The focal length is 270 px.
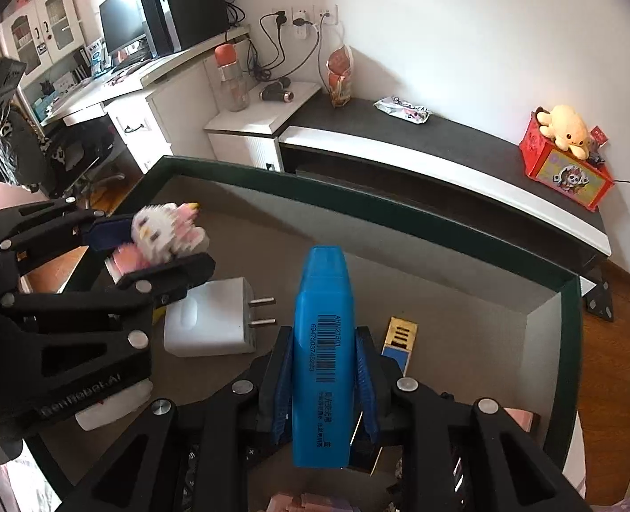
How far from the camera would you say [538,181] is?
2.114 ft

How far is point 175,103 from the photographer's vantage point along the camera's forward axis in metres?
0.693

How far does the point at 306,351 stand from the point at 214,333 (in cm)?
5.5

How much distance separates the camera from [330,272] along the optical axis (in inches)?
4.90

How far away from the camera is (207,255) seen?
0.130 m

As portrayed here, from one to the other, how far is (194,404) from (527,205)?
85.1 centimetres

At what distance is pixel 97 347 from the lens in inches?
2.50

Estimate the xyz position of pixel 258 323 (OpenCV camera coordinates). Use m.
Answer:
(-0.031, 0.036, 0.142)

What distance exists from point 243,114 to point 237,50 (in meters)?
0.308

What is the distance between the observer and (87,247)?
0.130m

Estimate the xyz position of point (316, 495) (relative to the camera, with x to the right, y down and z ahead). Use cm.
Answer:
(0.0, 11.7, 9.5)

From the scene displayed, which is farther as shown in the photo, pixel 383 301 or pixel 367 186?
pixel 367 186

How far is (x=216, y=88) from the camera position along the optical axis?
2.655 feet

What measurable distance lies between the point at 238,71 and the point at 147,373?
96.8 centimetres

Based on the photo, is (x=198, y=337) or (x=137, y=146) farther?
(x=137, y=146)

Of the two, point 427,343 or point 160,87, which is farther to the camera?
point 160,87

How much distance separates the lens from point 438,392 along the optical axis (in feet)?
0.410
